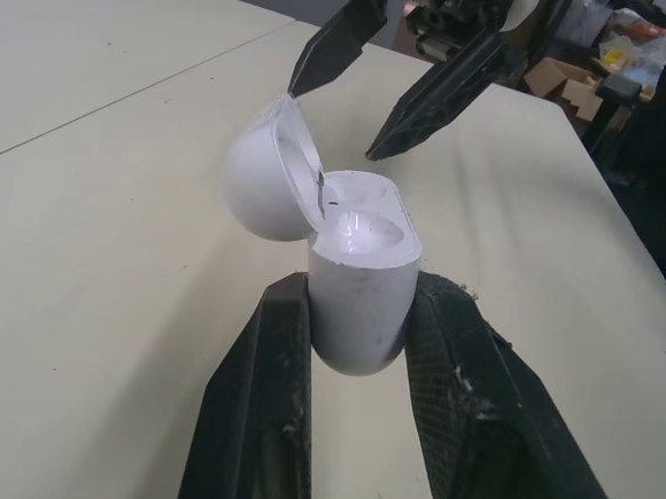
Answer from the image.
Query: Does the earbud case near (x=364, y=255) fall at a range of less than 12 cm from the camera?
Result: yep
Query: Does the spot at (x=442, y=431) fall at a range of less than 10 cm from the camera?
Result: yep
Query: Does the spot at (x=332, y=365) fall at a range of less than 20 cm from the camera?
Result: yep
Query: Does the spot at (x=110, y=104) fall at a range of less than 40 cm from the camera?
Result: yep
